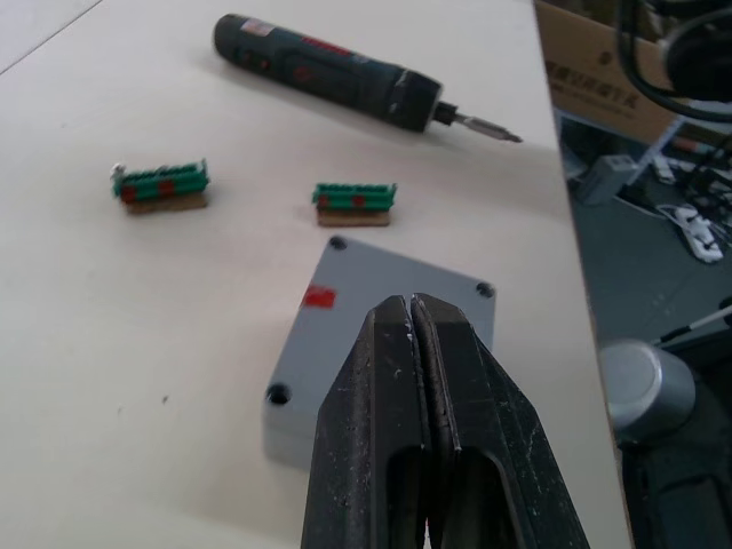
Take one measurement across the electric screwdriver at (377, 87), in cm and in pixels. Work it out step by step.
Real span: about 23.4 cm
Opposite edges: (215, 27), (520, 141)
Span in pixels = sqrt((520 - 215)^2 + (141 - 27)^2) = 326 px
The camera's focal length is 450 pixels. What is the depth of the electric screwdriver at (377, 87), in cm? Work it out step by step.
Distance from the camera = focal length * real span / span in pixels = 450 * 23.4 / 326 = 32.3 cm
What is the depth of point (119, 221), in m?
0.237
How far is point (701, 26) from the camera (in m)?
0.246
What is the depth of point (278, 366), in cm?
14.5
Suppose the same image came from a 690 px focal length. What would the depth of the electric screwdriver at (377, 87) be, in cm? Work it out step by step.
Distance from the camera = focal length * real span / span in pixels = 690 * 23.4 / 326 = 49.5 cm
